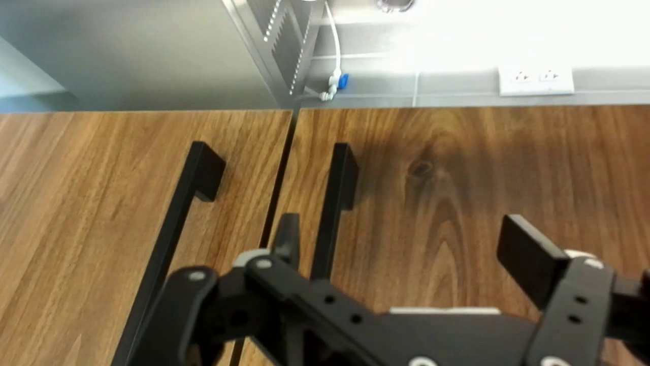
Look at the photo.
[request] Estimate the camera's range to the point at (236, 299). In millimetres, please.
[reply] 111 mm from the camera.
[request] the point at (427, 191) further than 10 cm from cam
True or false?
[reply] true
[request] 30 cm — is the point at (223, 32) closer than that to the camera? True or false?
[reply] false
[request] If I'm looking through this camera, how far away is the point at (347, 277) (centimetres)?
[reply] Close to 23.0 cm.
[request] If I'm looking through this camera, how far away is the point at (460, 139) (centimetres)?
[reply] The camera is 25.0 cm from the point at (460, 139).
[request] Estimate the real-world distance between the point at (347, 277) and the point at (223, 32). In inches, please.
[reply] They're about 14.6 in apart.
